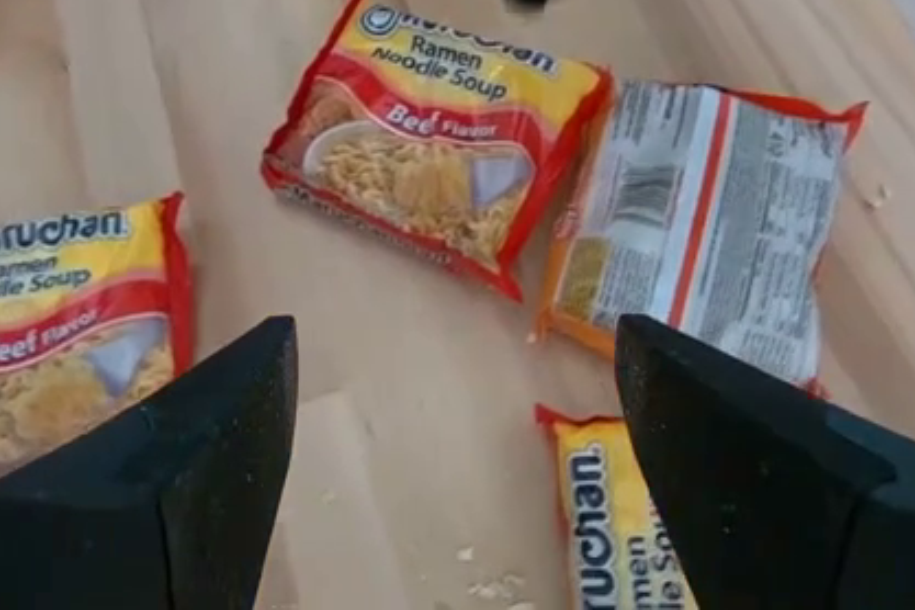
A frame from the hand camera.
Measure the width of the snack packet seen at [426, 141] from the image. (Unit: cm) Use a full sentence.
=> The width across the snack packet seen at [426, 141] works out to 12.8 centimetres.
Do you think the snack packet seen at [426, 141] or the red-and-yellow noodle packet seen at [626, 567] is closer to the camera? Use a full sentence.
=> Between the snack packet seen at [426, 141] and the red-and-yellow noodle packet seen at [626, 567], the one more in the foreground is the red-and-yellow noodle packet.
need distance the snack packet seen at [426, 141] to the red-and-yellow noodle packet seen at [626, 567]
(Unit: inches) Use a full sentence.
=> Taking depth into account, the snack packet seen at [426, 141] and the red-and-yellow noodle packet seen at [626, 567] are 7.2 inches apart.
